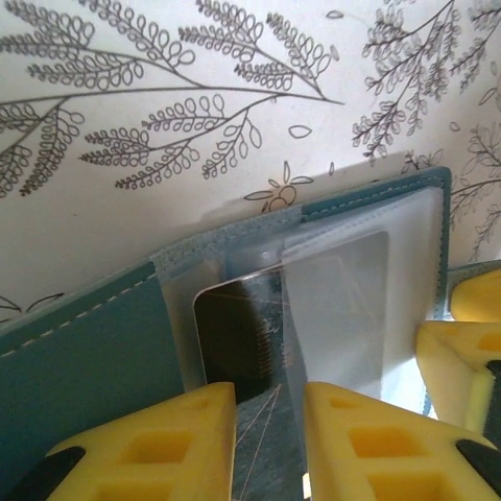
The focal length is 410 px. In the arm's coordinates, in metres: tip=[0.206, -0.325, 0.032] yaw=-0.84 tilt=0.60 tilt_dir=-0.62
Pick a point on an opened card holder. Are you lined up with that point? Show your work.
Opened card holder: at (39, 386)
Spot straight below the gripper: (258, 388)
Gap right in the image: about -0.044 m
Gap up in the image: about 0.020 m
Image right, in the arm's axes = (cos(yaw), sin(yaw)) = (cos(-0.84), sin(-0.84)) = (0.667, -0.745)
Image up, in the arm's axes = (-sin(yaw), cos(yaw)) = (0.745, 0.667)
Move = gap right * image right + gap up * image up = -0.044 * (0.667, -0.745) + 0.020 * (0.745, 0.667) = (-0.014, 0.046) m
Goal = tip + move = (0.206, -0.325) + (-0.014, 0.046) = (0.192, -0.279) m
Distance to move = sqrt((-0.014)^2 + 0.046^2) = 0.048 m
Lined up (within 0.02 m)? 0.048 >= 0.02, so no
